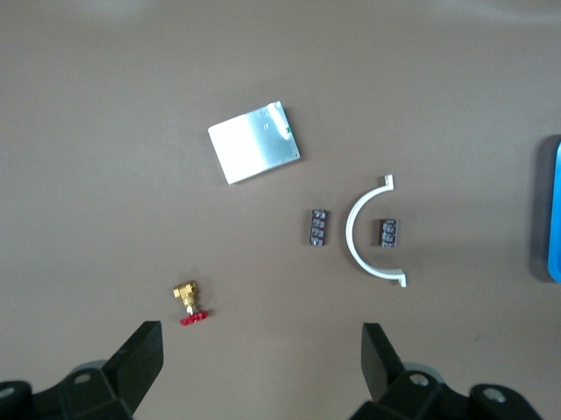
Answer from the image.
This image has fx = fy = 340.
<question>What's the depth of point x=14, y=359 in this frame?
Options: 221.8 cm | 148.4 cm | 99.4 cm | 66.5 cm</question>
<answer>66.5 cm</answer>
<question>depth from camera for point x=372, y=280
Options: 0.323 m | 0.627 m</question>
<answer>0.627 m</answer>
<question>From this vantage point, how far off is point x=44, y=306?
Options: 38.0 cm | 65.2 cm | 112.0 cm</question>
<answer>65.2 cm</answer>
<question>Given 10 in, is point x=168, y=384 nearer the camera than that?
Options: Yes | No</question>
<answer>No</answer>
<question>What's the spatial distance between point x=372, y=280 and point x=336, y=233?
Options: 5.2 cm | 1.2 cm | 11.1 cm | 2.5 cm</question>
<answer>11.1 cm</answer>
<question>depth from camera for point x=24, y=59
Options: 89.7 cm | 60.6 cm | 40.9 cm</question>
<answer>60.6 cm</answer>
